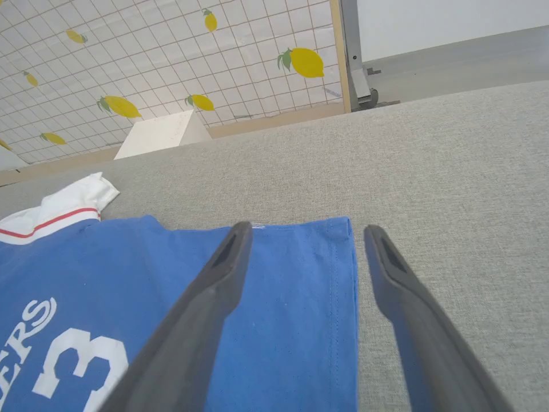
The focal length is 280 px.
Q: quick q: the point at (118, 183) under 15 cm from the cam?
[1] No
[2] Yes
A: 1
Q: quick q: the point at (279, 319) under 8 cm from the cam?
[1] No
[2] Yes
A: 1
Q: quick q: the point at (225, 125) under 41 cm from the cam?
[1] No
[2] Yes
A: 1
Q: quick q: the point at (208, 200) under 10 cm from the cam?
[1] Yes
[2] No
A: 2
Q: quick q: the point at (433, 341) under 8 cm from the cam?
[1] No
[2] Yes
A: 2
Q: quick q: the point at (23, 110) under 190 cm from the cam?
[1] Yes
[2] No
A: 1
